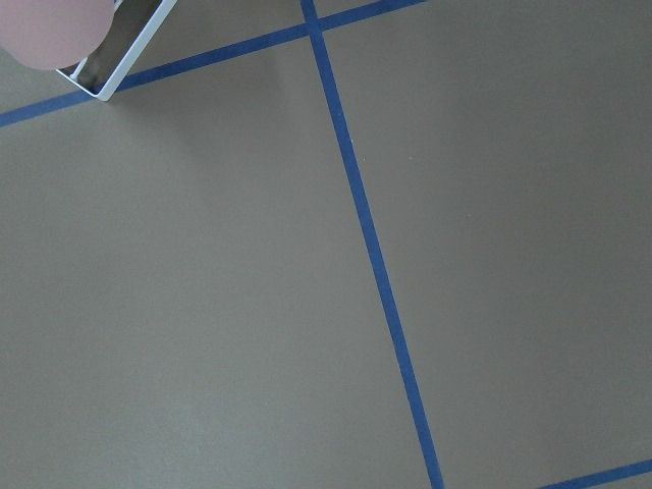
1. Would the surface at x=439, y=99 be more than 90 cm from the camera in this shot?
No
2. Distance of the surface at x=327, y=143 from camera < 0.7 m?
Yes
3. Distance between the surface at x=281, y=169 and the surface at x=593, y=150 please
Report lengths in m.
0.239 m
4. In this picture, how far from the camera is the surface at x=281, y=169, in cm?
36.8 cm
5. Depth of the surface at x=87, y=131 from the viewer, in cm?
37.0 cm
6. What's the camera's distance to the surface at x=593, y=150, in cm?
36.1 cm
